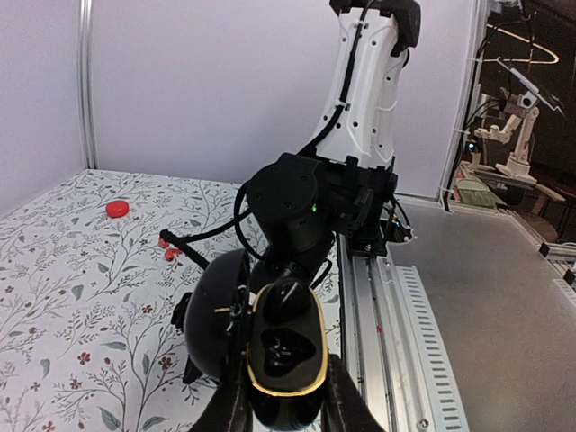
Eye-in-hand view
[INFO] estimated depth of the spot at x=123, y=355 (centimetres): 27.6
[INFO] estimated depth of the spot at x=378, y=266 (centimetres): 47.0
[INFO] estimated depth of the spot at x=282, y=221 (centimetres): 22.4
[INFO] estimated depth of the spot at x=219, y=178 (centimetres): 80.2
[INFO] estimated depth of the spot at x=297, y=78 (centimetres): 66.9
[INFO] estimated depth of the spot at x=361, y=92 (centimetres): 29.0
